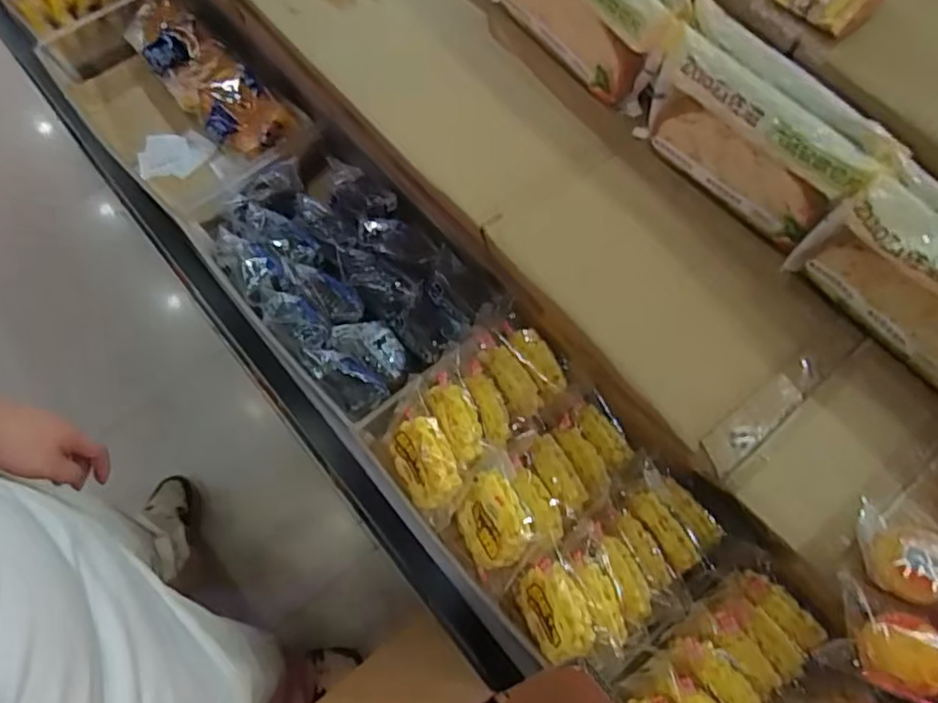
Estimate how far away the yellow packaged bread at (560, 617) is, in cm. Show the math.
Edge pixels: (534, 562), (579, 659)
Actual size ≈ 8.9 cm
Apparent size = √((579 − 534)² + (659 − 562)²) = 107 px
Focal length ≈ 640 px
Depth = focal length × actual size / apparent size = 640 × 8.9 / 107 = 53.2 cm
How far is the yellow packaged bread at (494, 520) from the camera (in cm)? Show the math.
Edge pixels: (475, 475), (519, 561)
Actual size ≈ 8.5 cm
Apparent size = √((519 − 475)² + (561 − 475)²) = 97 px
Depth = focal length × actual size / apparent size = 640 × 8.5 / 97 = 56.1 cm
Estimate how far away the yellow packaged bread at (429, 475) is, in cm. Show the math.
Edge pixels: (400, 421), (447, 515)
Actual size ≈ 9.6 cm
Apparent size = √((447 − 400)² + (515 − 421)²) = 105 px
Depth = focal length × actual size / apparent size = 640 × 9.6 / 105 = 58.5 cm
